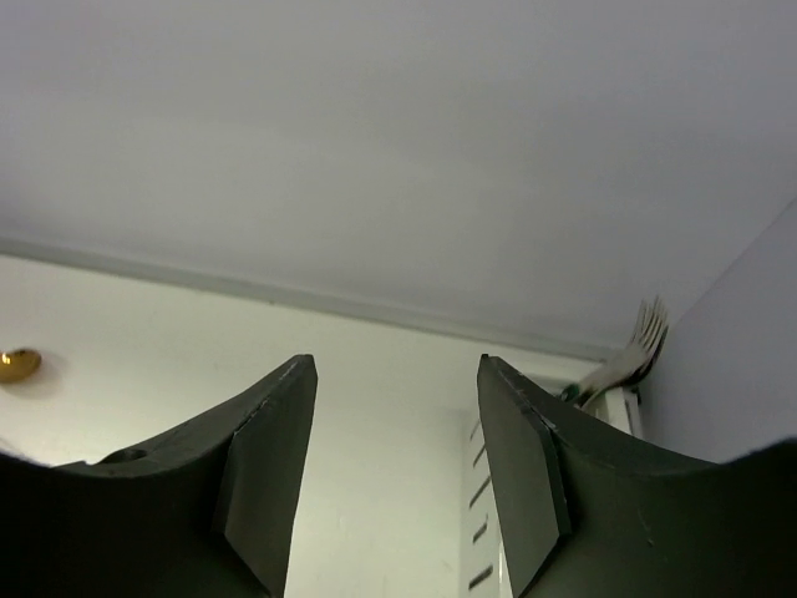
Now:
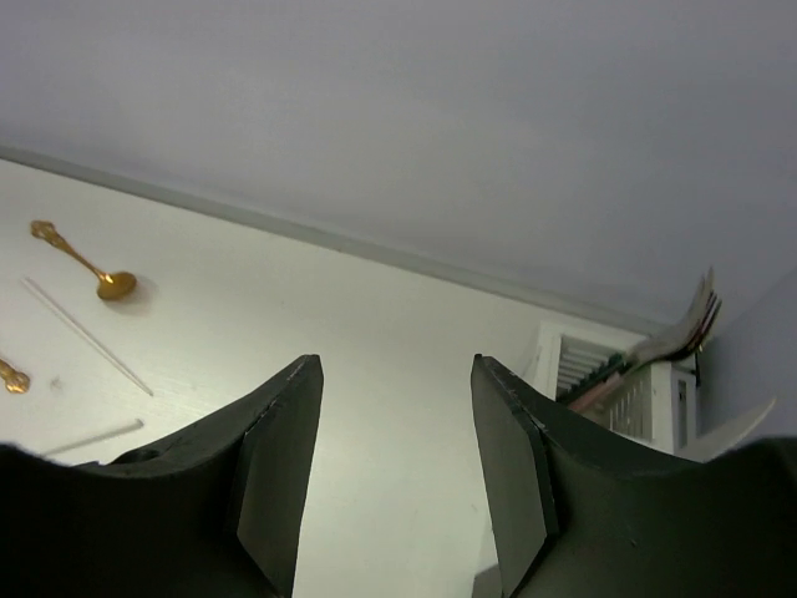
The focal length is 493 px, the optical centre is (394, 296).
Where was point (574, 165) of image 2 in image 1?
[508, 201]
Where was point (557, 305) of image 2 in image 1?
[501, 340]
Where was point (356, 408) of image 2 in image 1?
[308, 473]
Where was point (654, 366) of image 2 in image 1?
[608, 394]
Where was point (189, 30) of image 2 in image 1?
[94, 81]
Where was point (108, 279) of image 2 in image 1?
[5, 360]
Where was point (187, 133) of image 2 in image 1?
[96, 191]
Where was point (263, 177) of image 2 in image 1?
[185, 232]
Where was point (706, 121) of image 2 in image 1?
[627, 153]
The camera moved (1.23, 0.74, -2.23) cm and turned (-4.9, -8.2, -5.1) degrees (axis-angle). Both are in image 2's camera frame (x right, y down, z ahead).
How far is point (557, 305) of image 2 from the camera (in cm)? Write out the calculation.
In image 1: (501, 340)
Lens distortion: small
With the camera's turn undone = (501, 340) rotated by (4.9, 8.2, 5.1) degrees = (574, 312)
Parallax in x = 574 - 557 = 17 px
Pixels from centre = 574 - 394 = 180 px
Depth = (focal length * move right - pixels from centre * move ahead) / parallax = (493 * 1.23 - 180 * (-2.23)) / 17 = (606.39 - (-401.4)) / 17 = 1007.79 / 17 = 59.3 cm
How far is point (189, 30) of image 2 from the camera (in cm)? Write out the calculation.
In image 1: (94, 81)
Lens distortion: small
With the camera's turn undone = (94, 81) rotated by (4.9, 8.2, 5.1) degrees = (194, 24)
Parallax in y = 24 - 30 = -6 px, too small to triangulate
Estimated depth ≈ 46.1 cm
